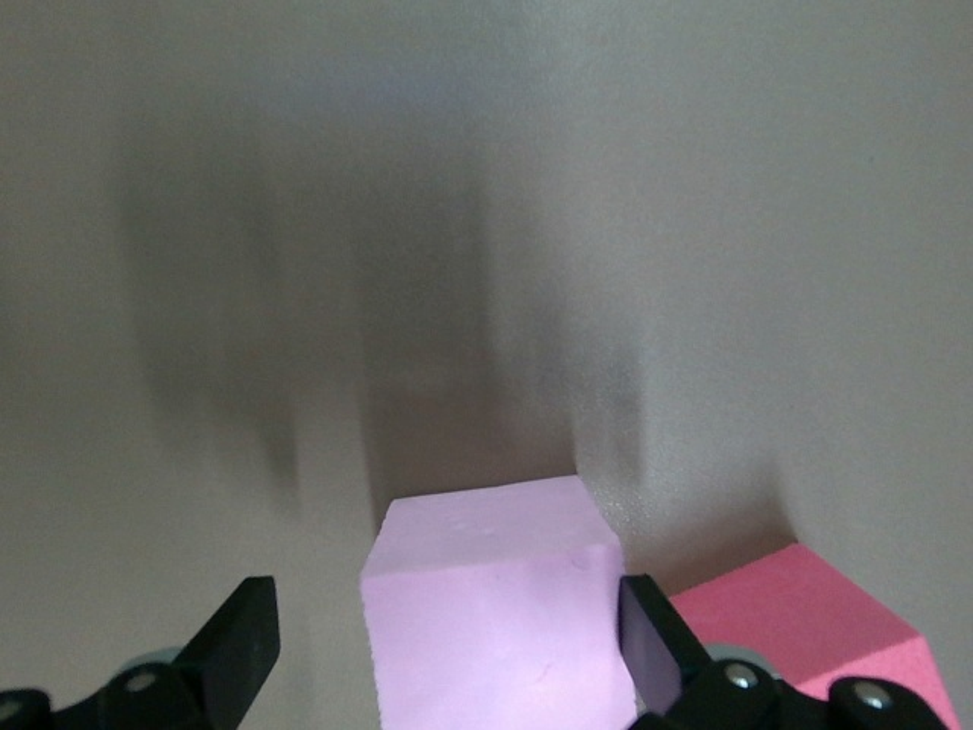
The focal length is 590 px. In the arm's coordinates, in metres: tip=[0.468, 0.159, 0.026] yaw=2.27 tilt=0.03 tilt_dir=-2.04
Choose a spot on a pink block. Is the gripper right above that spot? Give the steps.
Pink block: pixel (491, 584)
Spot straight below the gripper: (451, 581)
Gap right in the picture: about 0.011 m
Gap up in the picture: about 0.013 m
Picture right, in the arm's axes = (cos(yaw), sin(yaw)) = (cos(2.27), sin(2.27)) = (-0.644, 0.765)
Picture up, in the arm's axes = (-sin(yaw), cos(yaw)) = (-0.765, -0.644)
Move = gap right * picture right + gap up * picture up = 0.011 * (-0.644, 0.765) + 0.013 * (-0.765, -0.644) = (-0.017, 0.000) m
New position = tip + move = (0.468, 0.159) + (-0.017, 0.000) = (0.451, 0.159) m
Distance to move = sqrt((-0.017)^2 + 0.000^2) = 0.017 m
Lined up (within 0.02 m)? 0.017 < 0.02, so yes
